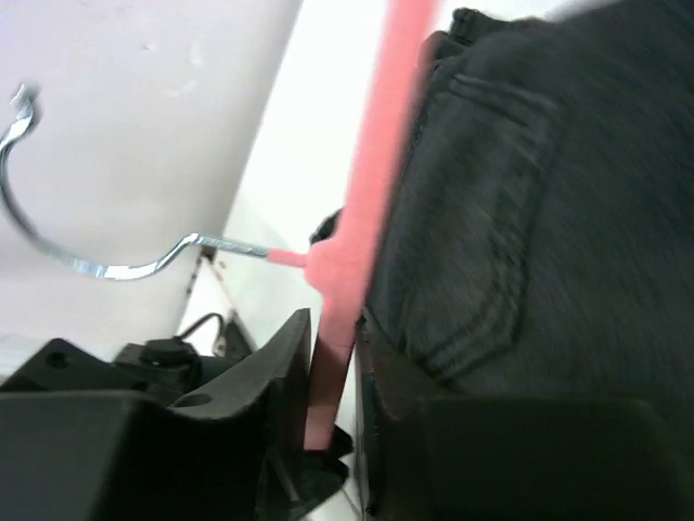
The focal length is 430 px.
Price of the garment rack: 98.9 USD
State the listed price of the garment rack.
98.9 USD
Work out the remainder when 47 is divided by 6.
The remainder is 5.
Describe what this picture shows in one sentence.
A black gripper holds a pink hanger with a curved metal hook, next to a dark garment lying on a white surface.
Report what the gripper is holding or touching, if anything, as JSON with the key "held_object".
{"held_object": "pink hanger"}
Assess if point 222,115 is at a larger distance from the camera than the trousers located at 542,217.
yes
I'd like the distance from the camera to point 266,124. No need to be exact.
25 inches
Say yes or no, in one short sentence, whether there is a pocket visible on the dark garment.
Yes, a pocket is visible on the dark garment.
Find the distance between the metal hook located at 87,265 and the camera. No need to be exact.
26 inches
